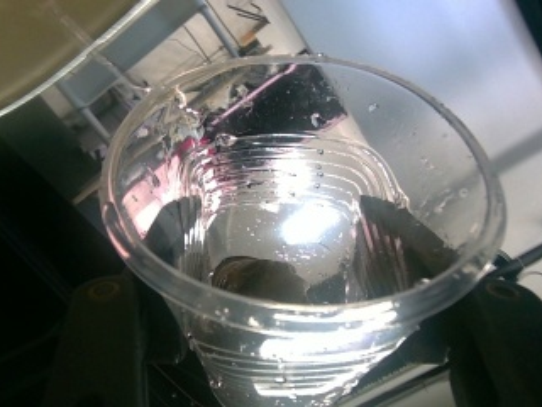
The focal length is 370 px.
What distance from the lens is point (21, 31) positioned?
98mm

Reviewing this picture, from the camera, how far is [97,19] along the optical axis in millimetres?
104

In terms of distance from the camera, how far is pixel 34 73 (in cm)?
10.2

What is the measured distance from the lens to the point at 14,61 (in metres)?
0.099

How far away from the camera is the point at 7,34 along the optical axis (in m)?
0.096

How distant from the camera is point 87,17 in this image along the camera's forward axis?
10.3cm

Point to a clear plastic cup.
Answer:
[297,221]

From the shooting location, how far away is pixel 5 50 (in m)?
0.097
